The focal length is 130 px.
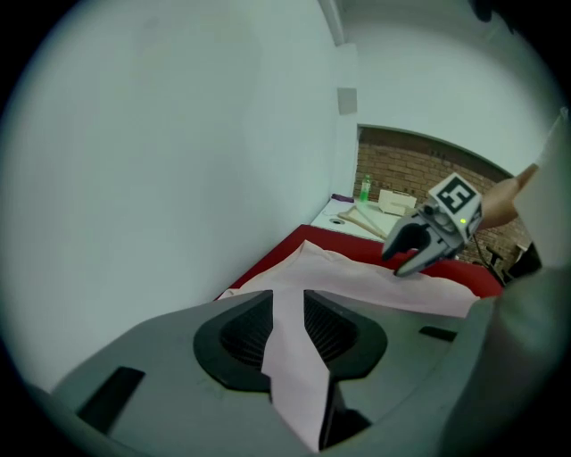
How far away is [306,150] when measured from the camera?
424 millimetres

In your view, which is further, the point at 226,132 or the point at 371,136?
the point at 371,136

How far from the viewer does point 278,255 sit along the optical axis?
31.7cm

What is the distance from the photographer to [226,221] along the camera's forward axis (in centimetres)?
19.5

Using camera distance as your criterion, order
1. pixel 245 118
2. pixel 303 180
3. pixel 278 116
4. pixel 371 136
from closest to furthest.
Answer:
pixel 245 118 → pixel 278 116 → pixel 303 180 → pixel 371 136

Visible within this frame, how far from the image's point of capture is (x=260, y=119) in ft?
0.675

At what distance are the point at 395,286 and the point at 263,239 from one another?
0.286m

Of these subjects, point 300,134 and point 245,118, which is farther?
point 300,134

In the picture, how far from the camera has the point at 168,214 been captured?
0.384 feet

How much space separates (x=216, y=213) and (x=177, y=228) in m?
0.058

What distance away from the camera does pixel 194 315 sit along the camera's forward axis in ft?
0.180

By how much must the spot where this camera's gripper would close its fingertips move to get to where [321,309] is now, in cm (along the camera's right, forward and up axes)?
(1.3, -3.3, 0.1)

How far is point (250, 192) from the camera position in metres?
0.231

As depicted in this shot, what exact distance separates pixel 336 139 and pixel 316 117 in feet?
2.020

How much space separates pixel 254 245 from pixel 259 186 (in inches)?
4.60

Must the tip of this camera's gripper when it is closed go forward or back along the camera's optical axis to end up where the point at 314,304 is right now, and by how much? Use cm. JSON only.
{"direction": "back", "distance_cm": 2.4}

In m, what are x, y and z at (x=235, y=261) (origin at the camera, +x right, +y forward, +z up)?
(-0.094, 0.226, -0.063)

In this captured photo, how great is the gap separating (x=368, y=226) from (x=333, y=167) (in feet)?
2.065

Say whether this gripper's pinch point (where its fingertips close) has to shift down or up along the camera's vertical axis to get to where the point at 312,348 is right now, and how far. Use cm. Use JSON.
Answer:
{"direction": "down", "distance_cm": 9.5}

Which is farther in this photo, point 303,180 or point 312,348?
point 303,180

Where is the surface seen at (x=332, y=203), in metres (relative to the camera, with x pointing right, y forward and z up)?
(0.284, 0.835, 0.150)

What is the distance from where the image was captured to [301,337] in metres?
0.143

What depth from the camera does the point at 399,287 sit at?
19.7cm

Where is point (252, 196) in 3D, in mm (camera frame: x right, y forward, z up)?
(-65, 237, 54)

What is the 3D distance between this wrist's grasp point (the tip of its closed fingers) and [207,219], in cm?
14.2

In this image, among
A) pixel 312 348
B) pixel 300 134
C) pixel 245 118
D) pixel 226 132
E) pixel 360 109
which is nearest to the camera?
pixel 312 348

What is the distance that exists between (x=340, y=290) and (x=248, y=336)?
188 millimetres
